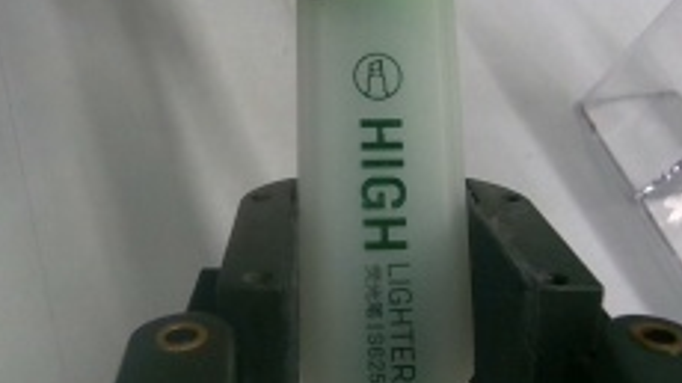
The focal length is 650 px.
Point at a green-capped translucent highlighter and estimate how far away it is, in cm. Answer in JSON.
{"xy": [381, 233], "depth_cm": 8.0}
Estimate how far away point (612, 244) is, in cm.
20.6
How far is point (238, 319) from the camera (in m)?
0.068
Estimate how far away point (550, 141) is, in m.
0.224
